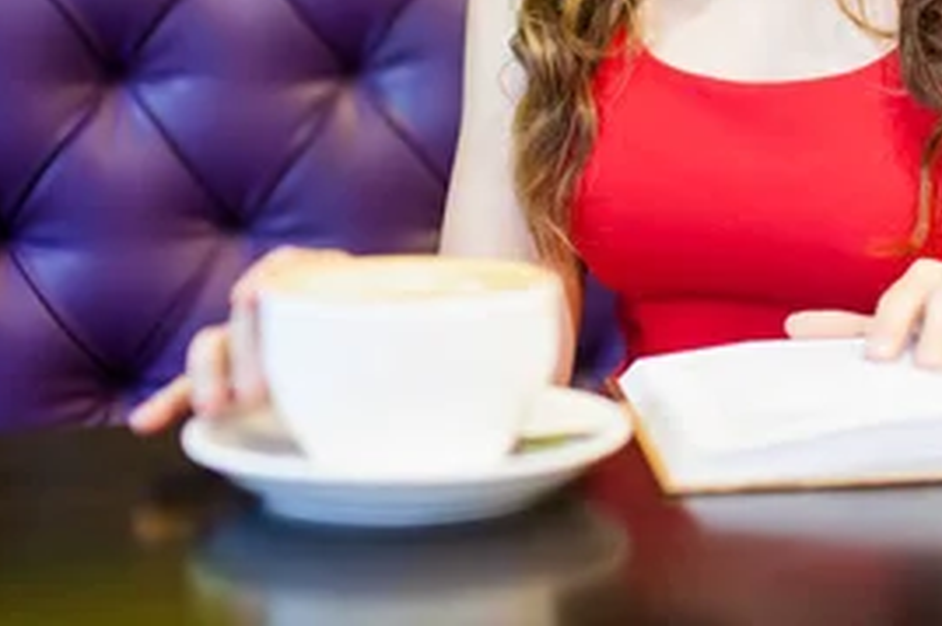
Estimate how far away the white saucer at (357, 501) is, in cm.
99.8
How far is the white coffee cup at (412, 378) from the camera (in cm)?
97.6
